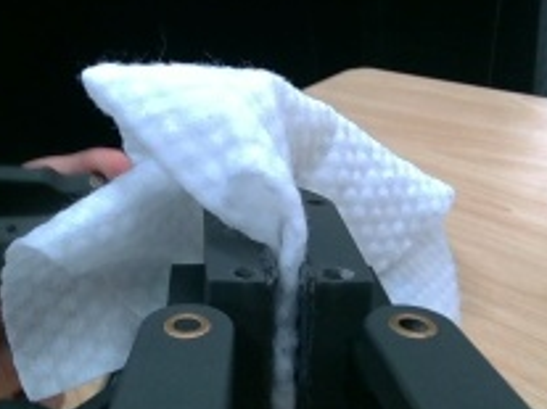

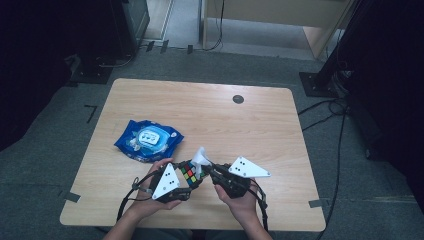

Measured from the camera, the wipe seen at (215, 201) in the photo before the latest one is 3in away.
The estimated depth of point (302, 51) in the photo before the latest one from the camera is 56in.
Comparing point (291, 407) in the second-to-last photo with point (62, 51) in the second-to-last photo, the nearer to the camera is point (291, 407) in the second-to-last photo.
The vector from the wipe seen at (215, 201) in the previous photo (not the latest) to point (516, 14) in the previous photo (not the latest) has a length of 58in.
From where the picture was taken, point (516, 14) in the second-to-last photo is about 54in away.
